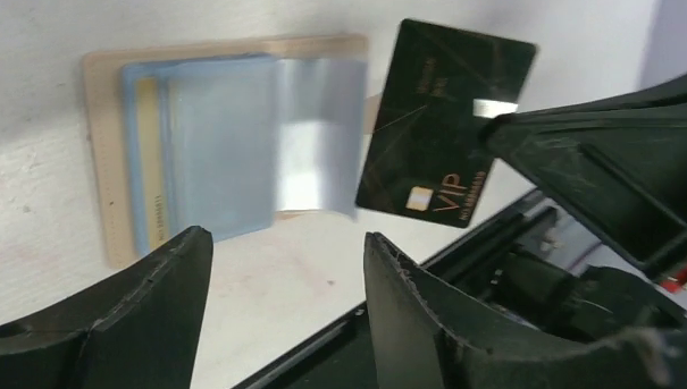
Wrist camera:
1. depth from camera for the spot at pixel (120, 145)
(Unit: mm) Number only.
214
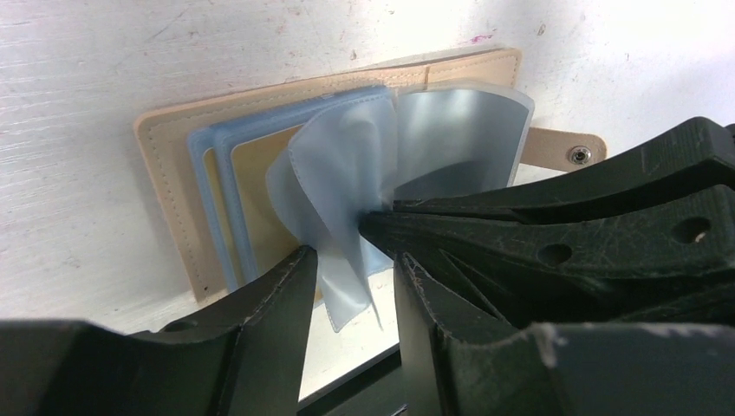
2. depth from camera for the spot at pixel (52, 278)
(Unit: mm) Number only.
112
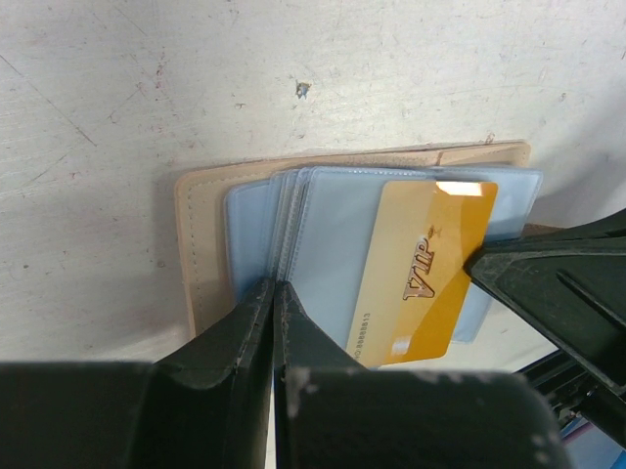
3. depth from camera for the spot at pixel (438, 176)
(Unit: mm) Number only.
164
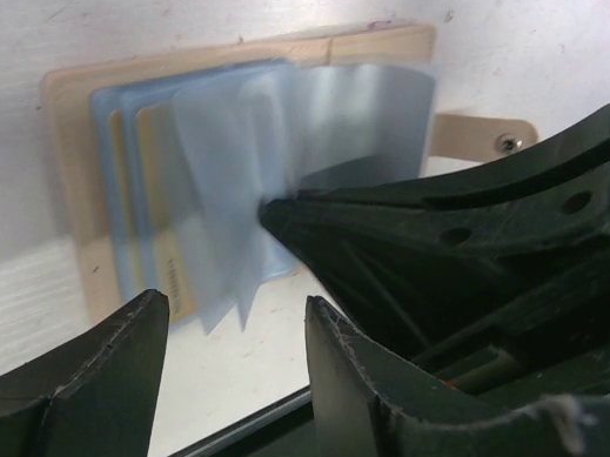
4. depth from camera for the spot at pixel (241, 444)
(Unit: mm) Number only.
284
